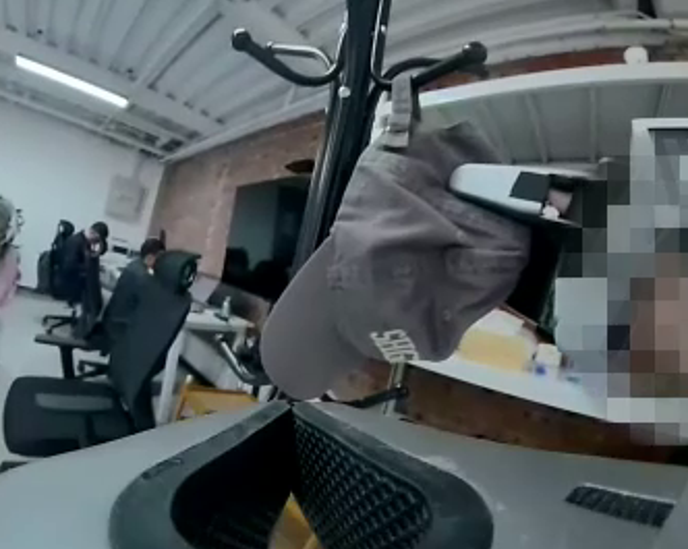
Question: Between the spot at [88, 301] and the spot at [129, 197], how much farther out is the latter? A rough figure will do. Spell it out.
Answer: two hundred thirty-one centimetres

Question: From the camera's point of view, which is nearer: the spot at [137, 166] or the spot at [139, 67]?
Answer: the spot at [139, 67]

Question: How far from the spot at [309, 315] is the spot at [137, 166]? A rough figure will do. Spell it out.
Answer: five hundred twenty-five centimetres

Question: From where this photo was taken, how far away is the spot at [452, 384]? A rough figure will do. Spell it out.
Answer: one hundred forty-four centimetres

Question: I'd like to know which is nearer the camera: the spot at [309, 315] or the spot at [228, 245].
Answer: the spot at [309, 315]

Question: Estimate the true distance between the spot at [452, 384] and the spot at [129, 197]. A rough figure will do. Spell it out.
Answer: four hundred ninety centimetres

